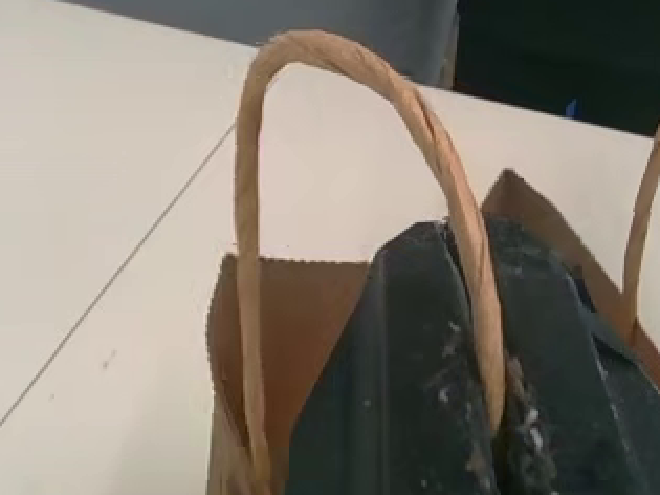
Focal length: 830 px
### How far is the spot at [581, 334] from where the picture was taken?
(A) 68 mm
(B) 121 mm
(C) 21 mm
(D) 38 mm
A

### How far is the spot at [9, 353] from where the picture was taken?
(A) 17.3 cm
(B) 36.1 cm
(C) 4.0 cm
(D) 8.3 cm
B

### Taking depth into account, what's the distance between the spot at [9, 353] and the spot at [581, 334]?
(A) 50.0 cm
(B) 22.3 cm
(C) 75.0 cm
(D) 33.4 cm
D

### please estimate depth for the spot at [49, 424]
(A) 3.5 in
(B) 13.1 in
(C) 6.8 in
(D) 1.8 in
B

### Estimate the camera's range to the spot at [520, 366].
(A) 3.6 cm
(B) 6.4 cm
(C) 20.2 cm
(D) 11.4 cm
B

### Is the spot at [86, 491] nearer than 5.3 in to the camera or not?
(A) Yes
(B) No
B

